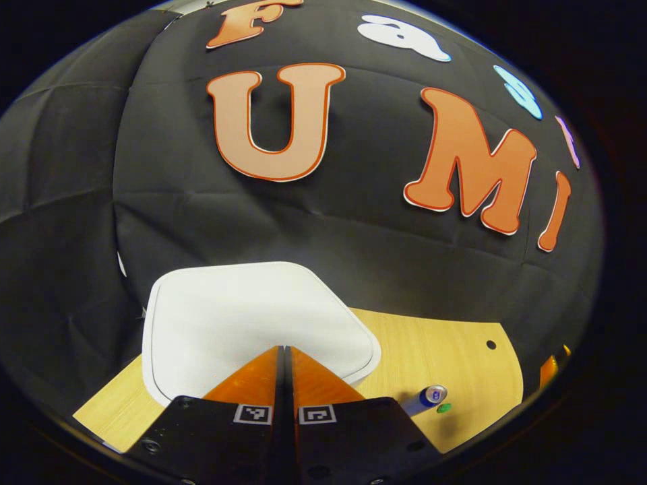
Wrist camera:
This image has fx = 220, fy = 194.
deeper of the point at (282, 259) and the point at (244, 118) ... The point at (282, 259)
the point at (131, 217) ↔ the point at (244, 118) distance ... 479 mm
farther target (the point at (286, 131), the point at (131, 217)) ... The point at (131, 217)
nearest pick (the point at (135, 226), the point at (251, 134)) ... The point at (251, 134)
